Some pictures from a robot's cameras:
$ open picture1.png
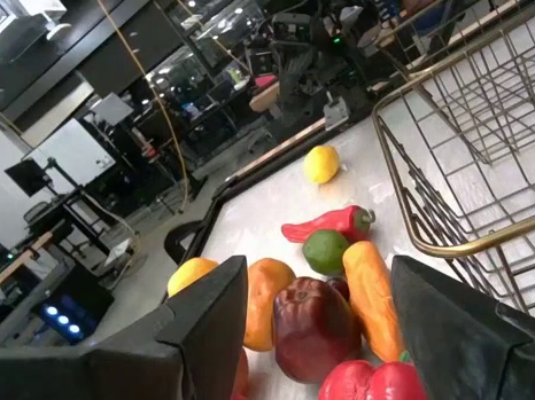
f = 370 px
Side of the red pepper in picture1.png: right.
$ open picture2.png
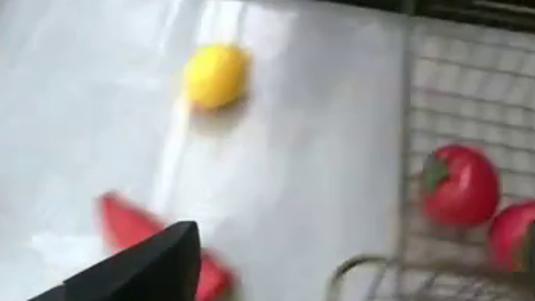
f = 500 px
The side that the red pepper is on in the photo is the left.
